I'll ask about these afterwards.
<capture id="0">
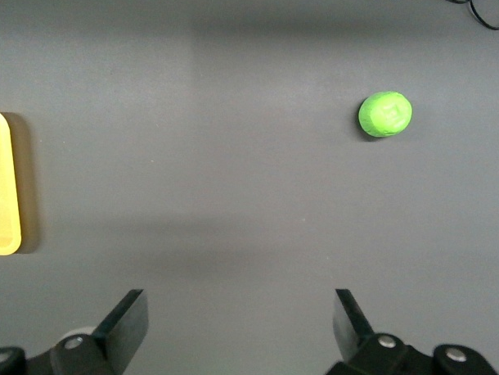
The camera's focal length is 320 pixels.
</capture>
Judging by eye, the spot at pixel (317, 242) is 582 mm from the camera.
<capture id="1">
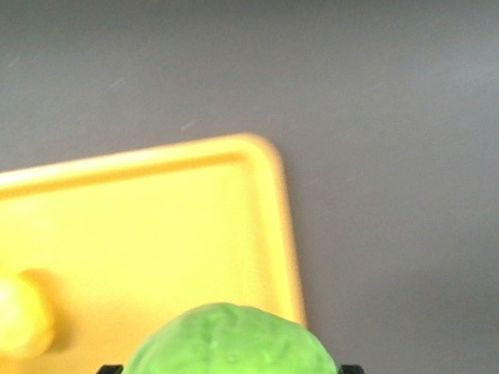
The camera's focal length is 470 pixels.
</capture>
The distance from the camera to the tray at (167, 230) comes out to 468 mm.
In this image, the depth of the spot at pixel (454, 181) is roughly 460 mm.
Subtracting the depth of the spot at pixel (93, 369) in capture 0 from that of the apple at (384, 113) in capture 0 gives 382 mm.
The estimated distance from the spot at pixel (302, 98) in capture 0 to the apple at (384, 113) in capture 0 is 138 mm.
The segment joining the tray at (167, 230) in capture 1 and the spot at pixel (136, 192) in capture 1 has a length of 49 mm.
